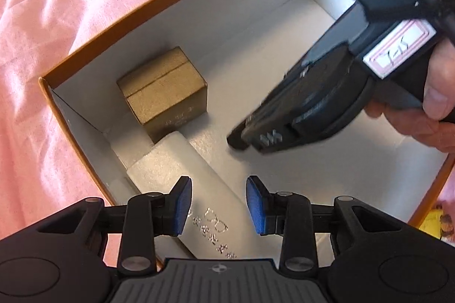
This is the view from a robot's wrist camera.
<question>To get the small gold box at column 164, row 92 onto the orange-rimmed cardboard box at column 243, row 20, is the required image direction down or up?</question>
<answer>up</answer>
<question>Which way, left or right, should the orange-rimmed cardboard box at column 243, row 20 be dragged across the image to reach the small gold box at column 164, row 92?</question>
<answer>left</answer>
<question>Check this for me: is the small gold box at column 164, row 92 narrower than 40 mm?</question>
<answer>no</answer>
